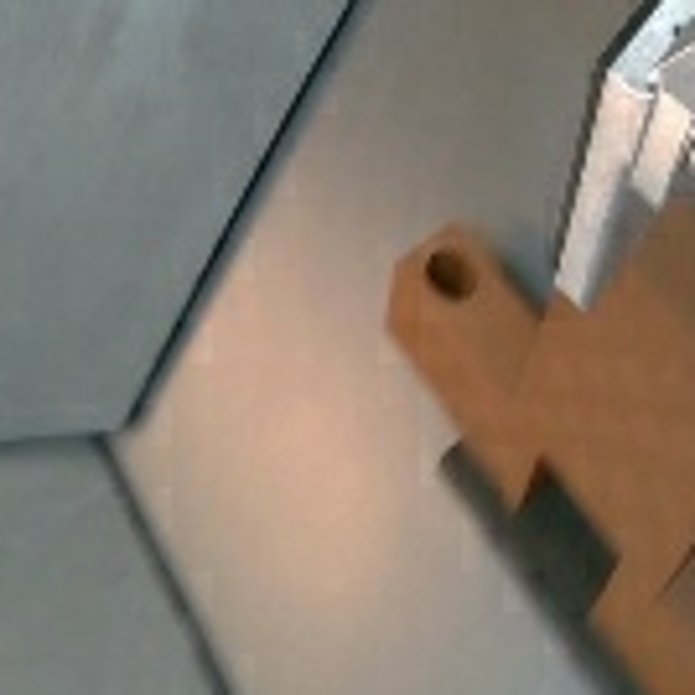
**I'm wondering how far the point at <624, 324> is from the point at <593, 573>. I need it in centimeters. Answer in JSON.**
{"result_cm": 9.2}

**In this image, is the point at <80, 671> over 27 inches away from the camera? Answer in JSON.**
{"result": false}

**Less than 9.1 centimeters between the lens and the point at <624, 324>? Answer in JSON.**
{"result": false}

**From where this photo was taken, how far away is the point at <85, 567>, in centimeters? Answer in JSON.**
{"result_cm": 40.9}

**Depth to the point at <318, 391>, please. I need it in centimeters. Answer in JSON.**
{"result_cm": 36.9}

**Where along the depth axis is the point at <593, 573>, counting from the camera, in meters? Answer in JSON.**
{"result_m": 0.280}

